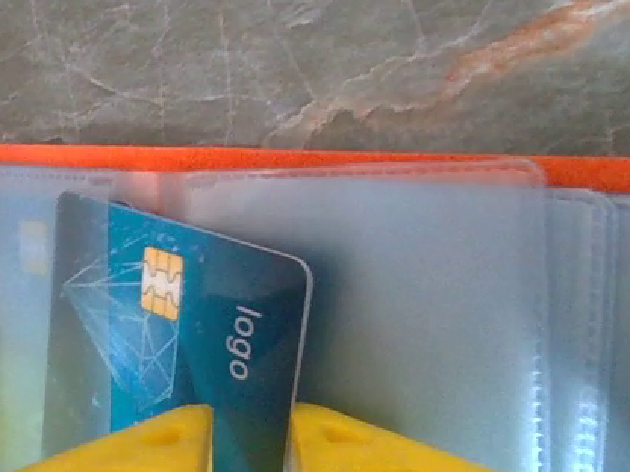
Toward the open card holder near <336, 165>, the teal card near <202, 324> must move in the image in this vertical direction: up.
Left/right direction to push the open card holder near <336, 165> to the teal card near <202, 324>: left.
